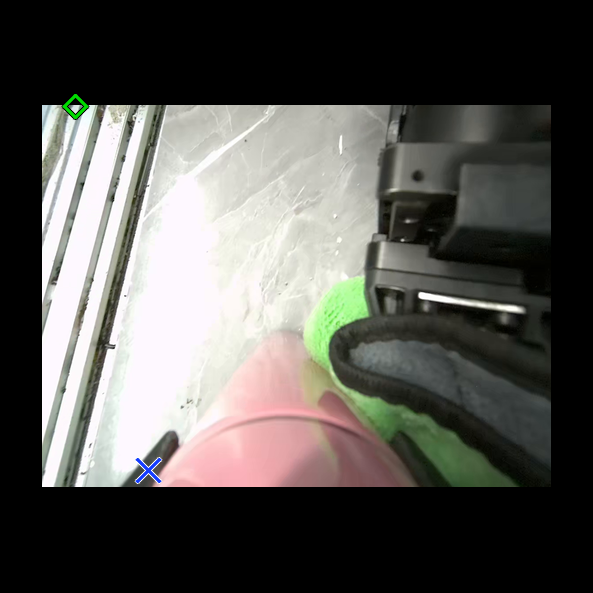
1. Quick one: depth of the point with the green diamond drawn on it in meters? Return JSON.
{"value_m": 0.256}
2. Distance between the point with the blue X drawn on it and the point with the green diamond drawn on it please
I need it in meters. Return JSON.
{"value_m": 0.323}
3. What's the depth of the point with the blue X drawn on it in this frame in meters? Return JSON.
{"value_m": 0.076}
